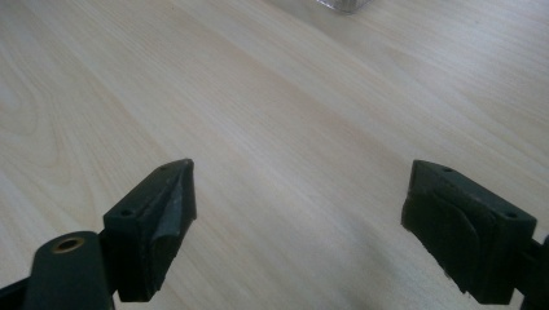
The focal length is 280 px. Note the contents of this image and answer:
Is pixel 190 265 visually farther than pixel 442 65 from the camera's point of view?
No

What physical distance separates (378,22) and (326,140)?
107 millimetres

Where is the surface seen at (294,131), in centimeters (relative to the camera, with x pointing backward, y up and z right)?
(-15.4, 1.3, 1.1)

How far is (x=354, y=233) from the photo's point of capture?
0.126m

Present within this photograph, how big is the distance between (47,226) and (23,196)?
0.076 feet

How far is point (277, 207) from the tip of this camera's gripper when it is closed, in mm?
28

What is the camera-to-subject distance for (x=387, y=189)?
5.34 inches

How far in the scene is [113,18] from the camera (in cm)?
20.7

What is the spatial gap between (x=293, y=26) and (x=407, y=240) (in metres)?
0.154

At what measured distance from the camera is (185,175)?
8.7 centimetres

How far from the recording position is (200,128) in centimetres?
15.6

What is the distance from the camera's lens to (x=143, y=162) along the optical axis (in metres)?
0.147

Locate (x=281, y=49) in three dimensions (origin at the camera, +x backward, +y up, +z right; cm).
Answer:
(-18.5, 6.9, 0.5)

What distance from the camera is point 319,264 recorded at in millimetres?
120

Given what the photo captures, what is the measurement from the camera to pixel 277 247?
0.406ft

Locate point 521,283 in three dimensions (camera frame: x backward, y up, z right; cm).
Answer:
(-6.2, -2.9, 5.5)

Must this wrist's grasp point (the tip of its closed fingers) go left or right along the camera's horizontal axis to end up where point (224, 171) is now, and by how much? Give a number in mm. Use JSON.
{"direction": "left", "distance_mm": 34}

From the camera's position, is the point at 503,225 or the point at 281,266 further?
the point at 281,266

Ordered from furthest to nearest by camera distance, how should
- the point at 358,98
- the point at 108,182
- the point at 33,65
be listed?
1. the point at 33,65
2. the point at 358,98
3. the point at 108,182

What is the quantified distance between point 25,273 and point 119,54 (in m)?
0.137

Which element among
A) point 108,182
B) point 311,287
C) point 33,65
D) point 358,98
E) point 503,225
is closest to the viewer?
point 503,225

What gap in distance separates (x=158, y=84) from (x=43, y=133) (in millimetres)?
69

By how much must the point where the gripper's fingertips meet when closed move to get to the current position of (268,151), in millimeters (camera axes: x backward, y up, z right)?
(-35, 8, -12)

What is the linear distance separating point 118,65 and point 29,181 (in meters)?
0.086

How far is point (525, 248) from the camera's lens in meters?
0.063

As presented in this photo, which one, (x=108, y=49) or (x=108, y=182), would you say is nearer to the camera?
(x=108, y=182)

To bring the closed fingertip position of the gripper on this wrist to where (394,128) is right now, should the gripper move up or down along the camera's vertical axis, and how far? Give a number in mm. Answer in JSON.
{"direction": "up", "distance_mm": 21}
